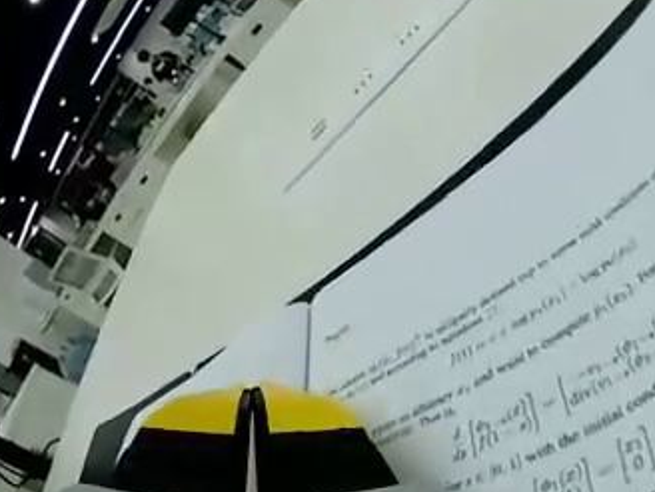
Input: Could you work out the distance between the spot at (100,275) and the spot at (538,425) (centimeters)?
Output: Looks like 322.6 centimeters.
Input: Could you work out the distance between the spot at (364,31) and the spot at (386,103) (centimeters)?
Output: Looks like 15.1 centimeters.
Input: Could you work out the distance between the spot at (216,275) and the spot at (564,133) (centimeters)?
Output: Looks like 26.9 centimeters.
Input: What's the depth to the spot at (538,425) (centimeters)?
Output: Estimated at 7.9 centimeters.
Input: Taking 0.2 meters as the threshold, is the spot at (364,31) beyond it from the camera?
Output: Yes
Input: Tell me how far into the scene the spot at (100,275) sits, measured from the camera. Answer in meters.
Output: Somewhere near 2.807 meters.
